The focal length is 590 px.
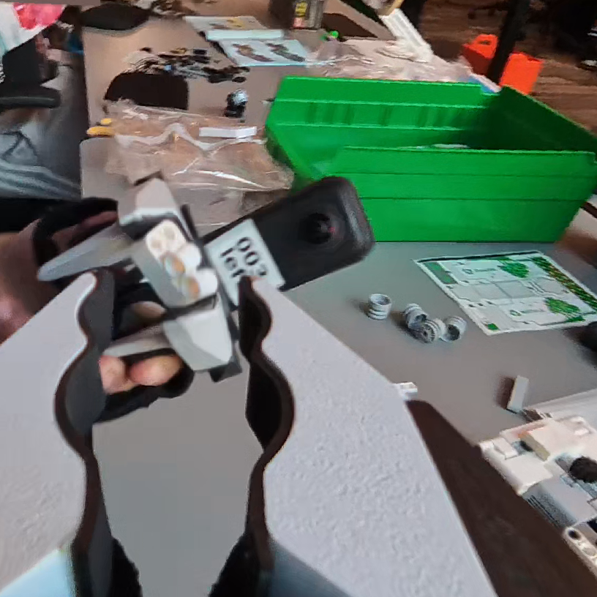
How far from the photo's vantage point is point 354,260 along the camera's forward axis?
0.31m

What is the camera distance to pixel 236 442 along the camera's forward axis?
0.37 meters

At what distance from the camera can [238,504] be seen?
1.094ft

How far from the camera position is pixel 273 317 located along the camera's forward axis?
116 mm

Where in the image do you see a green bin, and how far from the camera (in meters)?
[431,156], 0.575 meters

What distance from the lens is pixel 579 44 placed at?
4.94 meters

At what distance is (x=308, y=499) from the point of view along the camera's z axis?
0.08 metres

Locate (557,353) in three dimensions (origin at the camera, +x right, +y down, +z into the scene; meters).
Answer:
(0.200, 0.048, 0.523)

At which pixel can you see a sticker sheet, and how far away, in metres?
(513, 301), 0.577 metres

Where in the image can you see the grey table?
[329,306]

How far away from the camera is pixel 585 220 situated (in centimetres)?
75.6

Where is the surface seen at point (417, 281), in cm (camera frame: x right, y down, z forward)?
(10.3, -1.3, 58.1)

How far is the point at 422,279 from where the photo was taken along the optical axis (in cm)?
58.2
